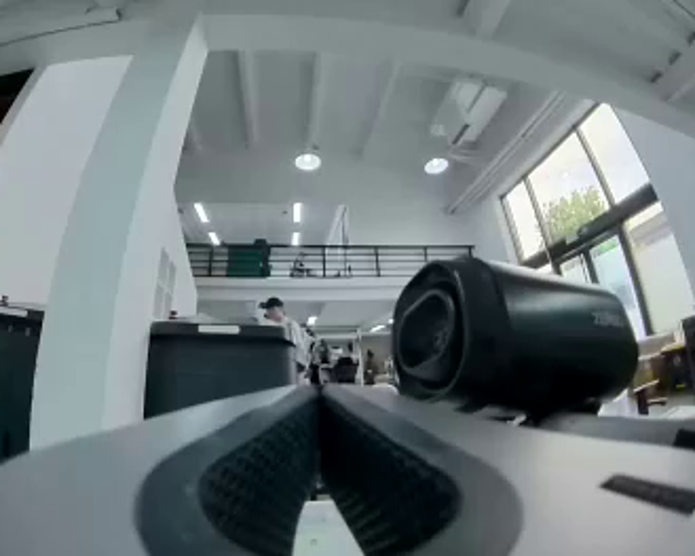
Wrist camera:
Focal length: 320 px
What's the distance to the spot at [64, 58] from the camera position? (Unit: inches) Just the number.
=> 40.4
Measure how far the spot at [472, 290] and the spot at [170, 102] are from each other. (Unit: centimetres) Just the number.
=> 113.8
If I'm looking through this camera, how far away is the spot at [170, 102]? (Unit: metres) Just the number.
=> 0.861
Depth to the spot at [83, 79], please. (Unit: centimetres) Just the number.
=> 110.8
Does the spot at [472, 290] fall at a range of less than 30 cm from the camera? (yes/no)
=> yes
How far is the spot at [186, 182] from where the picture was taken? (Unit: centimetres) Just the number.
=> 575.5
